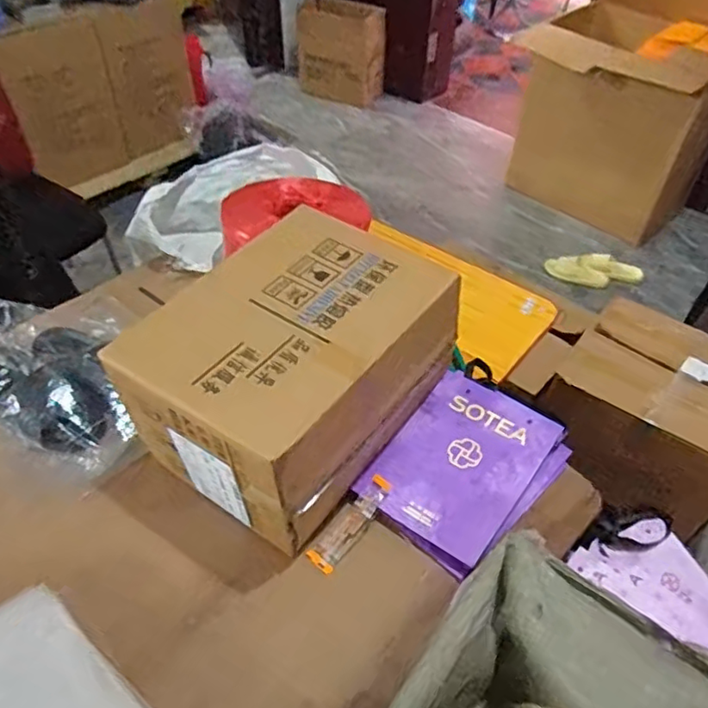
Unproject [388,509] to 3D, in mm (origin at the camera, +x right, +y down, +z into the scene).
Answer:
(48, 221, 796)

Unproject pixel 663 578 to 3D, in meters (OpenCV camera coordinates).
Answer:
(0.481, 0.350, 0.852)

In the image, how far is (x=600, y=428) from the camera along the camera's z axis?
4.178 feet

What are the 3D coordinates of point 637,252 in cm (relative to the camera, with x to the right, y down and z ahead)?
(106.0, -35.9, 222.9)

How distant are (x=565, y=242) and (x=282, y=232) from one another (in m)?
1.639

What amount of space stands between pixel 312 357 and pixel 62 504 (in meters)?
0.446

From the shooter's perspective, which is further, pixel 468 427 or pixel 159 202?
pixel 159 202

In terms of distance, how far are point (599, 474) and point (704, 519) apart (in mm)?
229

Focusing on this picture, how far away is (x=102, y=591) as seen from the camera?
735 millimetres

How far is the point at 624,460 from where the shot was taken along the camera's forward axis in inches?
49.09

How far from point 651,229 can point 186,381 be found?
6.670 ft

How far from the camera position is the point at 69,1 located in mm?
2037

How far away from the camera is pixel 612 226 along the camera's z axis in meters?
2.279

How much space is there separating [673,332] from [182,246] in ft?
3.690

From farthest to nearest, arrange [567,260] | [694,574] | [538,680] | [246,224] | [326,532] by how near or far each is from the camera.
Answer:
[567,260] > [246,224] > [694,574] > [326,532] > [538,680]

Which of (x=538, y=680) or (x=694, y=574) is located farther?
(x=694, y=574)

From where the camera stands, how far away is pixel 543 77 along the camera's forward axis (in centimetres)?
216.0

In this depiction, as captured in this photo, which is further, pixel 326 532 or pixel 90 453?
pixel 90 453

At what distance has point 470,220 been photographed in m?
2.620

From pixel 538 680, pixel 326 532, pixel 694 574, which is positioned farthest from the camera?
pixel 694 574

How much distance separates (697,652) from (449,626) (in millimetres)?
316

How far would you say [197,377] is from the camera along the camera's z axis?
0.691 metres

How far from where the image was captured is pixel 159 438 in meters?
0.782
